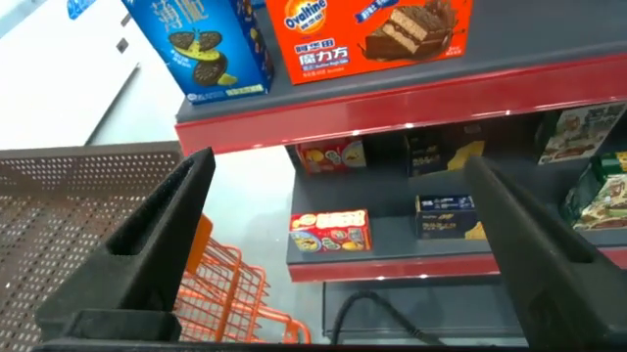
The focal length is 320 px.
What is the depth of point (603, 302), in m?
0.07
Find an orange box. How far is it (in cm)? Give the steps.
Position in the image: (345, 37)
Edges: (278, 42), (465, 42)
Span in pixels = 465 − 278 = 187 px
True span ≈ 17.4 cm
Distance = focal length × true span / span in pixels = 320 × 17.4 / 187 = 29.8 cm
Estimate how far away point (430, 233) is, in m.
0.68
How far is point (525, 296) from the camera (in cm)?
8.8
